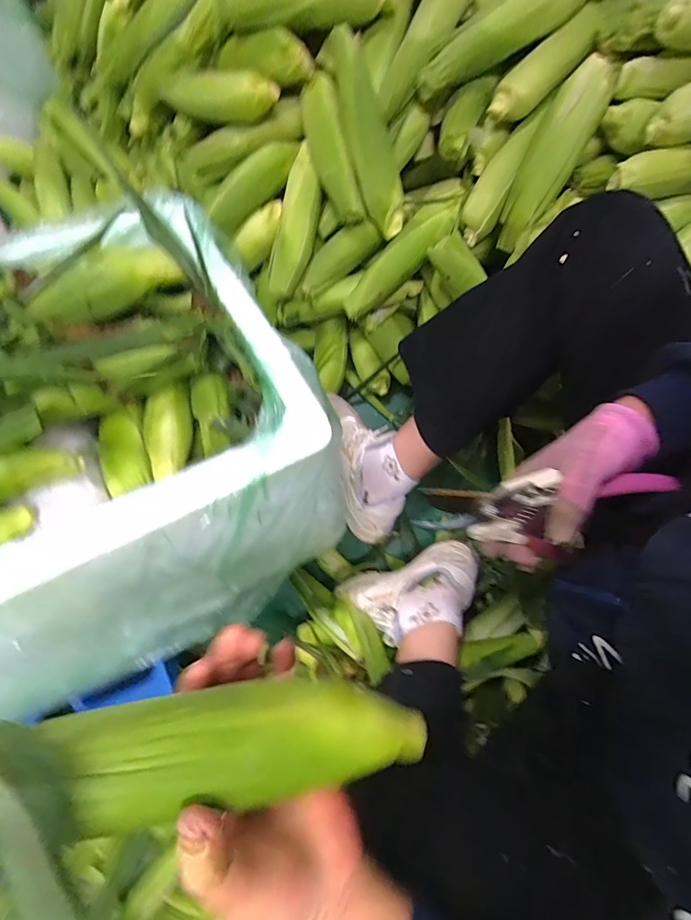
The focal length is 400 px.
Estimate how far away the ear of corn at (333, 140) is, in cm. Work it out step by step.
Opposite edges: (314, 73), (351, 223)
Actual size: about 22.6 cm
Size in pixels = sqrt((351 - 314)^2 + (223 - 73)^2) = 154 px
Distance from the camera = focal length * actual size / size in pixels = 400 * 22.6 / 154 = 58.7 cm
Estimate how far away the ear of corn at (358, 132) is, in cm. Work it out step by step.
Opposite edges: (336, 28), (394, 236)
Actual size: about 30.8 cm
Size in pixels = sqrt((394 - 336)^2 + (236 - 28)^2) = 216 px
Distance from the camera = focal length * actual size / size in pixels = 400 * 30.8 / 216 = 57.0 cm
